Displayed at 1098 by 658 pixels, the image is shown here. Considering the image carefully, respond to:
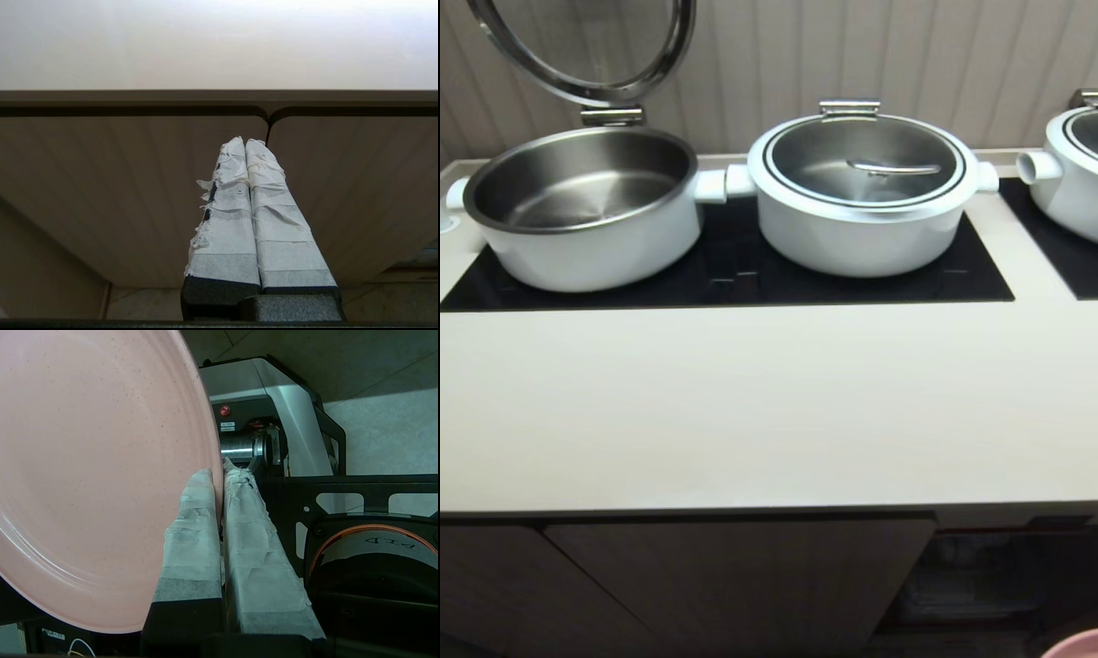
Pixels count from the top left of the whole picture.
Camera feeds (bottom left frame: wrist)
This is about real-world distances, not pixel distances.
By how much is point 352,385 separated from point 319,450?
0.296m

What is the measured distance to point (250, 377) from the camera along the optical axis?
0.884 meters

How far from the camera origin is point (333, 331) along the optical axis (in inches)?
38.93

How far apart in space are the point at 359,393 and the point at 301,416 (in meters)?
0.287

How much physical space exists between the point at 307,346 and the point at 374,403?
0.913 ft

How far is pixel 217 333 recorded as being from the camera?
109.0 cm

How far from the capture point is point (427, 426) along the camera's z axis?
3.298 feet

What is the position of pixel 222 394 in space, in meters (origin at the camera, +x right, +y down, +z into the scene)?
(0.008, -0.292, 0.928)

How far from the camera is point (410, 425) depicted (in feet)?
3.345

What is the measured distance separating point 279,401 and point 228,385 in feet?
0.510

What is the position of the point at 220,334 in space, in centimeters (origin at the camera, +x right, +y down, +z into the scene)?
(0.1, -55.3, 108.9)

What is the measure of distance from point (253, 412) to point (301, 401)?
0.138 metres

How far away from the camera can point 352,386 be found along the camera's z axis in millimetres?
1036

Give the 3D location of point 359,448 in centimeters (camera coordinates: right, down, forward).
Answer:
(47.1, -15.6, 110.3)

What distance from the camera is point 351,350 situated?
3.264ft

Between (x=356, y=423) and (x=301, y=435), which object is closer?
(x=301, y=435)

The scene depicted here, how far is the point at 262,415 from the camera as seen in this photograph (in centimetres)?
92.5

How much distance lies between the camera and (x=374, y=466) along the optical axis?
111.0cm

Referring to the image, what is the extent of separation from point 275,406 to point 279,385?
0.059m
